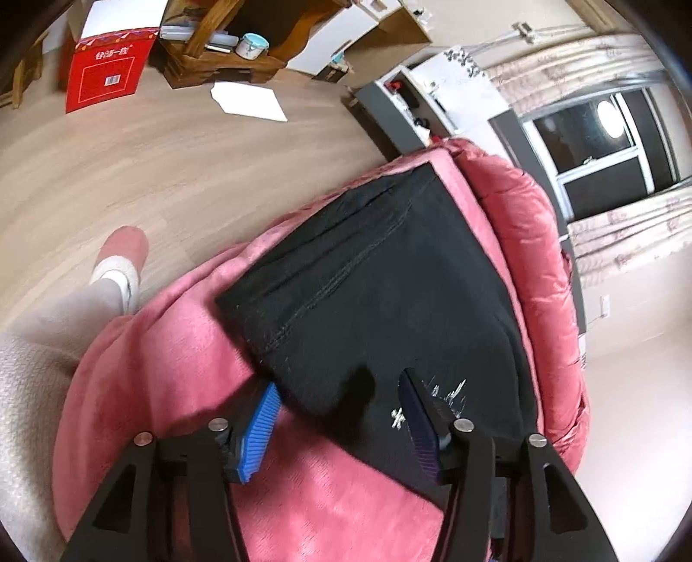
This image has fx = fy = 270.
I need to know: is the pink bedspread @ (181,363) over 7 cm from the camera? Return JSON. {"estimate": true}
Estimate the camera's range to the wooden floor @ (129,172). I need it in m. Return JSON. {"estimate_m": 0.434}
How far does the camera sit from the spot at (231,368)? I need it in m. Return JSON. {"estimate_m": 0.105}
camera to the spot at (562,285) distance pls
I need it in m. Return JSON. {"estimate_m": 0.598}
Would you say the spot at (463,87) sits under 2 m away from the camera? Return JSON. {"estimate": true}
